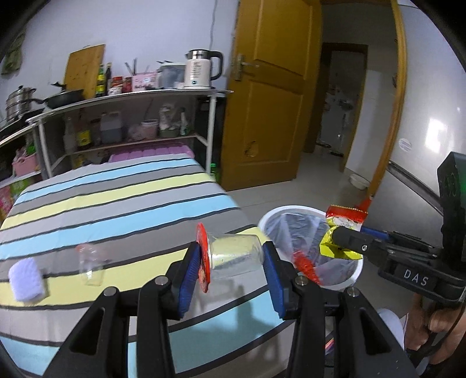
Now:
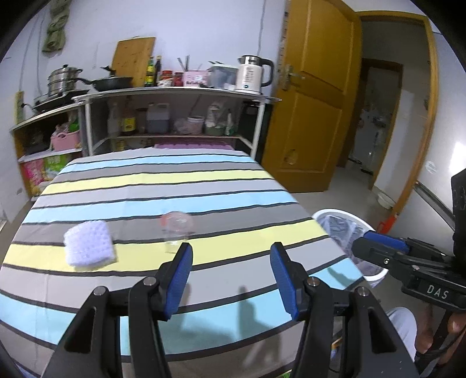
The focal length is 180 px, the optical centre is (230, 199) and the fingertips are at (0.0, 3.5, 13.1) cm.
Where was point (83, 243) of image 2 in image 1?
[19, 281]
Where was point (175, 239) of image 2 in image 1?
[89, 271]
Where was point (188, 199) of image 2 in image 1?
[114, 220]
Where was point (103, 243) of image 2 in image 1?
[33, 280]
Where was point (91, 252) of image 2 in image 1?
[26, 290]
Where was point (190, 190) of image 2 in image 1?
[117, 210]
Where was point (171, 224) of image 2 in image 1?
[83, 255]
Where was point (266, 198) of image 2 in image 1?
[198, 208]
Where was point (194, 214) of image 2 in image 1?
[116, 238]
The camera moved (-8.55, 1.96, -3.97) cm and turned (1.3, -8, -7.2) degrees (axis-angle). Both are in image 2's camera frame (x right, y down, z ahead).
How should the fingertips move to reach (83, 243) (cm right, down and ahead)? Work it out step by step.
Match in image 1: (19, 281)
Lens distortion: too large to triangulate
Depth by eye ≈ 14.6 cm
Right of the camera ≈ -16.4 cm
Down from the camera ≈ 4.9 cm
Offset = (right, down, depth) - fingertips = (-16.4, 4.9, 14.6) - (0.0, 3.5, 13.1) = (-16.4, 1.4, 1.5) cm
Between the fingers? no
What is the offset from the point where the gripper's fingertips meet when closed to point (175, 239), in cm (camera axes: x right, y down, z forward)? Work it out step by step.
Match in image 1: (89, 271)
Lens distortion: too large to triangulate
Depth by eye ≈ 23.1 cm
Right of the camera ≈ -7.5 cm
Down from the camera ≈ 5.4 cm
Offset = (right, down, depth) - fingertips = (-7.5, 5.4, 23.1) - (0.0, 3.5, 13.1) = (-7.5, 1.9, 10.0) cm
Between the fingers? no
